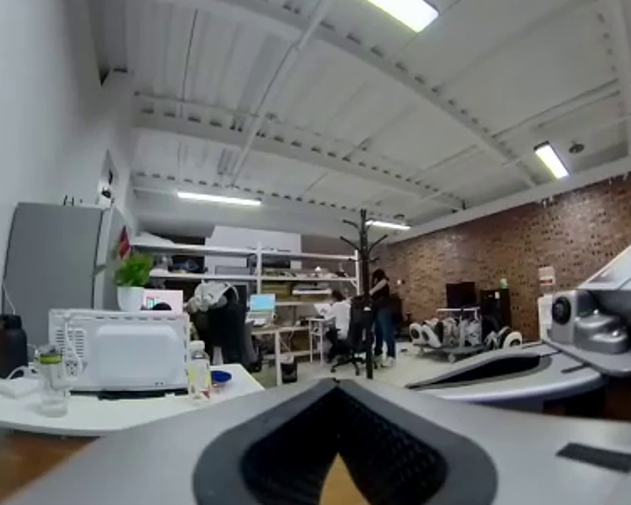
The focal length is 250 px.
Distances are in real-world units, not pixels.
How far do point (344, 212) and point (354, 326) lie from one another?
7.641 feet

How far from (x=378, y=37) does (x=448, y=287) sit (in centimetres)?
409.9

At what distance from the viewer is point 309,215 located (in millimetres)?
4671

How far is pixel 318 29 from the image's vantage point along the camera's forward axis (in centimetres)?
136.6

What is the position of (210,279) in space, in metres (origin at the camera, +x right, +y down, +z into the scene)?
(-1.487, 0.379, 3.440)

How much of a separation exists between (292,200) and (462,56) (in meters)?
3.297

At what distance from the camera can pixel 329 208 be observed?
467.7 cm

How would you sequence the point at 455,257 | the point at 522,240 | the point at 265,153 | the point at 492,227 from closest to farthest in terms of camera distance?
the point at 265,153, the point at 522,240, the point at 492,227, the point at 455,257

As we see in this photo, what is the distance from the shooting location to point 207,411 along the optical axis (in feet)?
0.241

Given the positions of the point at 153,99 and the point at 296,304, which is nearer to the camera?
the point at 153,99

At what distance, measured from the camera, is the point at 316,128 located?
2.566m

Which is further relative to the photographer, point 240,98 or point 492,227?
point 492,227

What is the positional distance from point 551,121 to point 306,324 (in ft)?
14.190

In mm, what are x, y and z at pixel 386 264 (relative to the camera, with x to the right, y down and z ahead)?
(1660, 274, 5725)

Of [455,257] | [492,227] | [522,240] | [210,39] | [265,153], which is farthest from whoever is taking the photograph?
[455,257]

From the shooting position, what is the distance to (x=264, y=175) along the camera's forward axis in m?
3.530

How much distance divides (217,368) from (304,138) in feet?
8.263

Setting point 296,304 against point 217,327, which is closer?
point 217,327

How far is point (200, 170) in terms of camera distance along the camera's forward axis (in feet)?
10.798

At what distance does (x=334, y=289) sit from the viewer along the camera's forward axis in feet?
14.503

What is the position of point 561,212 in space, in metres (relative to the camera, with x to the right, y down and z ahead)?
(3.806, -0.637, 2.914)

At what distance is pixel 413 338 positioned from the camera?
3.947 m

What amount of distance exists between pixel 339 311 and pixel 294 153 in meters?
2.228
